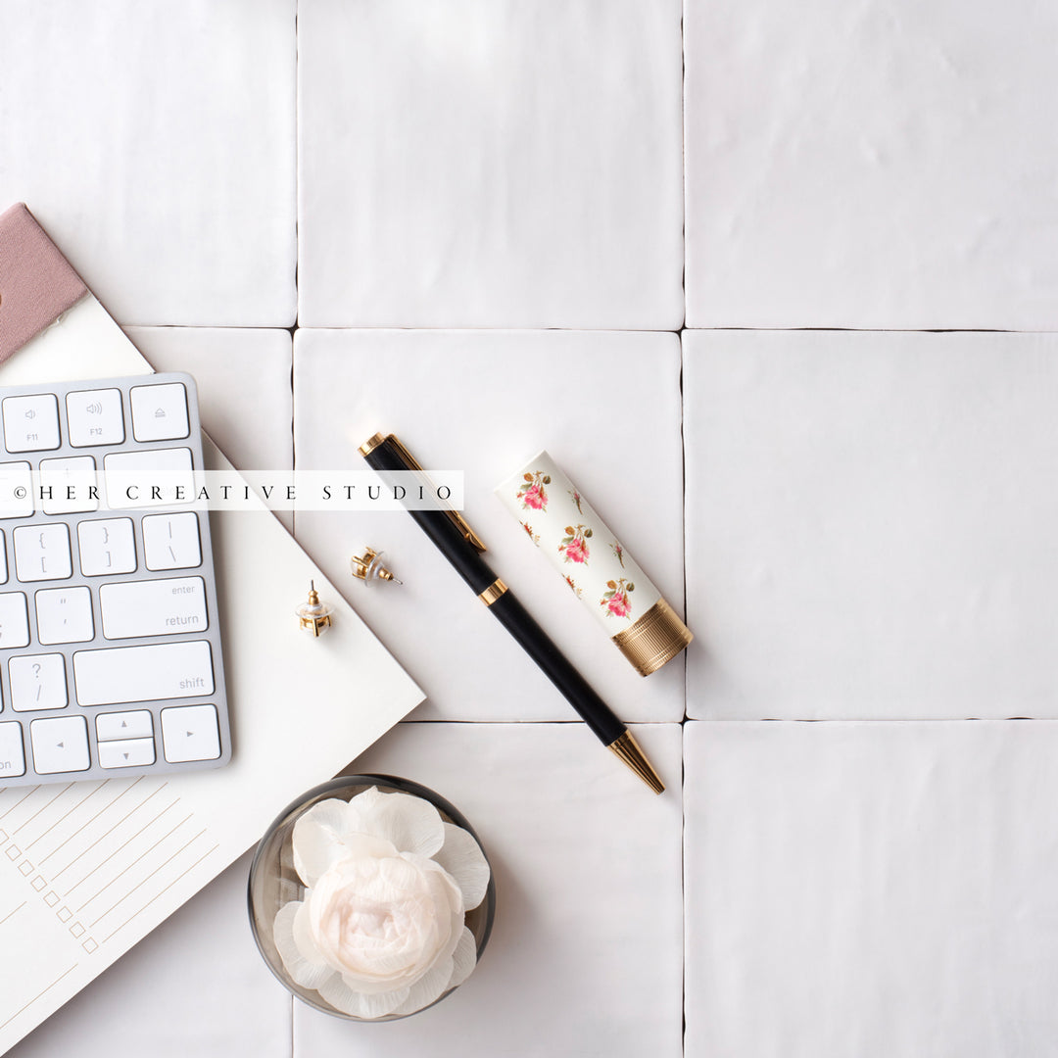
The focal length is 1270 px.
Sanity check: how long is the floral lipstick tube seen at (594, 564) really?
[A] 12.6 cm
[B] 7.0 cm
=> B
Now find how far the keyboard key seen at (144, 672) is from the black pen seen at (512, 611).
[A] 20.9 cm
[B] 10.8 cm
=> B
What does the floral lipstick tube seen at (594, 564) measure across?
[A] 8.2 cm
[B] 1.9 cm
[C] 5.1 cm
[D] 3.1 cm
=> B
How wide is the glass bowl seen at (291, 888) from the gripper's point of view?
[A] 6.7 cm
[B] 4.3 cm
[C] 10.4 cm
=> A
